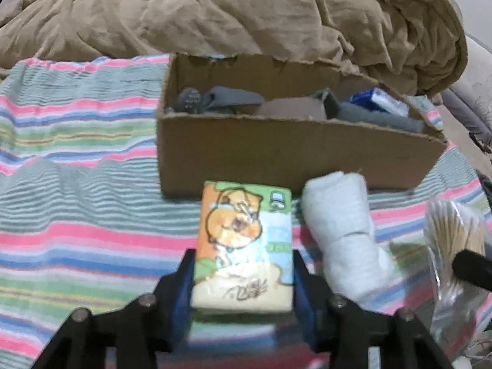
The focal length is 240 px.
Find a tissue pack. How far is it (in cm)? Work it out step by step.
Location: (242, 241)
Endpoints: (197, 245), (291, 251)
Apparent size = sqrt((291 - 197)^2 + (251 - 245)^2) = 94 px
Physical size: about 4.4 cm
Depth = focal length * physical size / apparent size = 240 * 4.4 / 94 = 11.2 cm
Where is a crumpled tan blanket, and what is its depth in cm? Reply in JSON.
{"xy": [242, 8], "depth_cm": 27.4}
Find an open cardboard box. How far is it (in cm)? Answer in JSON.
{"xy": [281, 150], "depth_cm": 13.3}
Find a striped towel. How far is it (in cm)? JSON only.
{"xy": [51, 195], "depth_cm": 12.8}
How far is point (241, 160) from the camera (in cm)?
13.6
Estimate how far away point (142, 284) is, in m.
0.12
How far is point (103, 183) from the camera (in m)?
0.15
